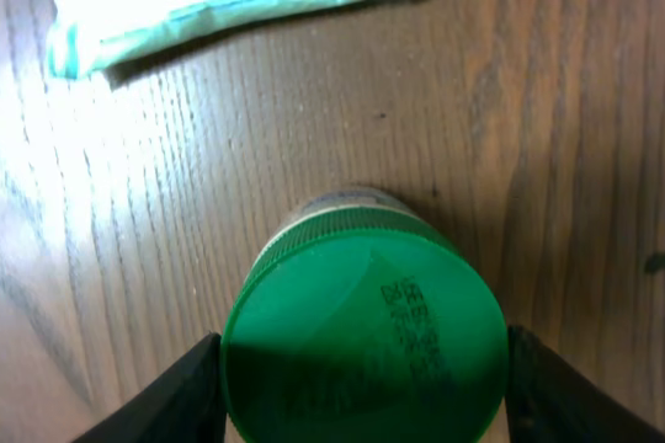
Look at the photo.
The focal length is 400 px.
wrist view, how much up or down to line the jaws with the green-lidded jar?
up: 14 mm
Estimate how far the green-lidded jar sits to the left or right of the gripper tips.
right: 2 mm
